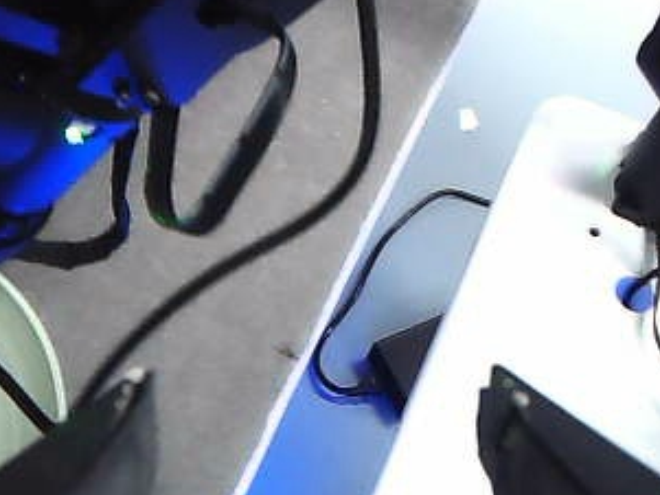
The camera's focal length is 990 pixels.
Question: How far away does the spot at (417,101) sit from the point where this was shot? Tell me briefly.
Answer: Roughly 54.2 centimeters.

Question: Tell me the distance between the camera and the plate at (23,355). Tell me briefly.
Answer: Depth: 43.5 centimeters.

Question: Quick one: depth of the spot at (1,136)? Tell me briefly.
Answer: 23.4 centimeters, roughly.

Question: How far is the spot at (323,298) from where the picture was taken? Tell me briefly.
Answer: Maybe 47.6 centimeters.

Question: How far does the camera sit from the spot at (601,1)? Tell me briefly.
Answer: 163.2 centimeters.

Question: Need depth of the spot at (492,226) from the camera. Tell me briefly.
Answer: I'd say 50.6 centimeters.

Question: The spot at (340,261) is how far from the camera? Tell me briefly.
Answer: It's 48.6 centimeters away.

